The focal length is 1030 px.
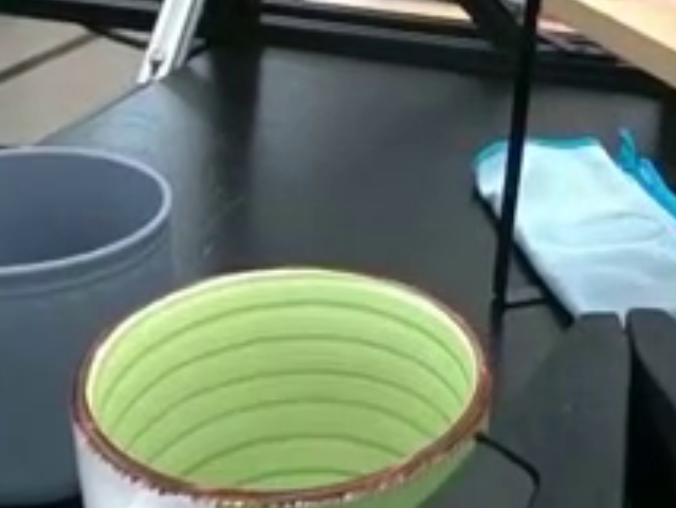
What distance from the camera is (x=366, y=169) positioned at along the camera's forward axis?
23.30 inches

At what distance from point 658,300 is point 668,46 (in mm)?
150

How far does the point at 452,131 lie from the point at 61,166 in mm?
328

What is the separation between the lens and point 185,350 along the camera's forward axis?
0.265 meters

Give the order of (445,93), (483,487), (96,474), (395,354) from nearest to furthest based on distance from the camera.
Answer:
(483,487) < (96,474) < (395,354) < (445,93)

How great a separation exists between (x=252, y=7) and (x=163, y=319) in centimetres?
57.7

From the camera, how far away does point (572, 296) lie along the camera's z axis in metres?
0.441

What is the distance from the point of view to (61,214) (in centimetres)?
37.0

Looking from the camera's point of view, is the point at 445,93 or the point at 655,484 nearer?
the point at 655,484

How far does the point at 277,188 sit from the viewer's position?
570 millimetres

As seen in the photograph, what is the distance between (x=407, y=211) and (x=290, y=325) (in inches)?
11.10

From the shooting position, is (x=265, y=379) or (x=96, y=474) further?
(x=265, y=379)

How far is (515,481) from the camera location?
0.223ft

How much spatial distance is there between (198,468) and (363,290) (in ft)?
0.198

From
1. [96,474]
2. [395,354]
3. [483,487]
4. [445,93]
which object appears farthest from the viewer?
[445,93]

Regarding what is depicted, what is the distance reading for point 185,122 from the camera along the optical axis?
2.157 ft

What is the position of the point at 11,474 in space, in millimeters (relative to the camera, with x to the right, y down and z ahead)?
(-95, 65, 334)

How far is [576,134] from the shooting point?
25.56 inches

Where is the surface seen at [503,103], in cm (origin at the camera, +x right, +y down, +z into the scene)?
(11.3, -10.3, 69.1)

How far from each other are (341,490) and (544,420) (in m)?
0.136

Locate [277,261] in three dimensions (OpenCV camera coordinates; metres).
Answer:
(-0.026, 0.003, 0.497)

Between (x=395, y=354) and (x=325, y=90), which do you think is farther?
(x=325, y=90)

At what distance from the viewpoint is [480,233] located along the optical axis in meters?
0.521
